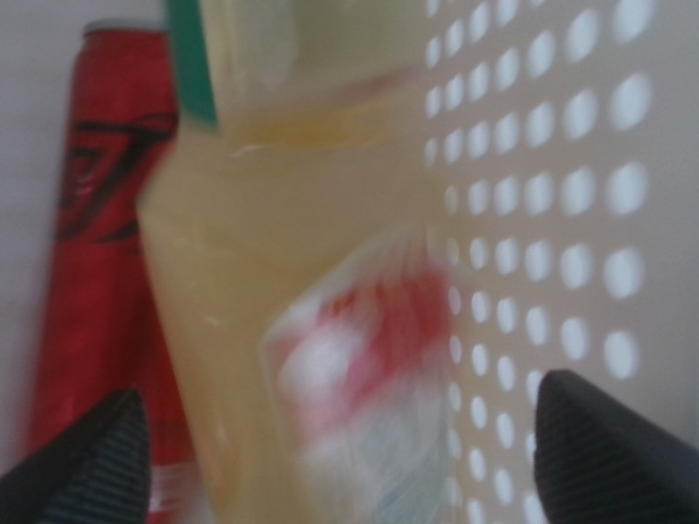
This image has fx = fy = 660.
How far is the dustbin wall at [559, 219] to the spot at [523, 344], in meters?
0.036 m
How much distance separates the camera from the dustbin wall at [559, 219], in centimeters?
16.0 cm
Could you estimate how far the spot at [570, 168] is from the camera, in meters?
0.156 m
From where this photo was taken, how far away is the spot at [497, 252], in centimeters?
18.7 cm
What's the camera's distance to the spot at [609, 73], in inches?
6.0 in
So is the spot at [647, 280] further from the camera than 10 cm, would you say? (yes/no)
Yes
